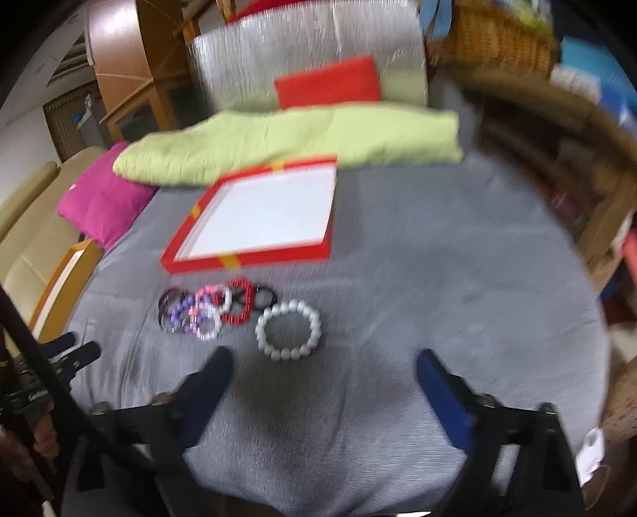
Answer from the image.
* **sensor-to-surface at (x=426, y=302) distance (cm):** 23.9
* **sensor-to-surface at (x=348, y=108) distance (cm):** 50.8
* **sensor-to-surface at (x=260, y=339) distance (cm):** 24.4
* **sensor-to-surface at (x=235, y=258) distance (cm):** 31.0
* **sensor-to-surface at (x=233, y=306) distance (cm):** 28.2
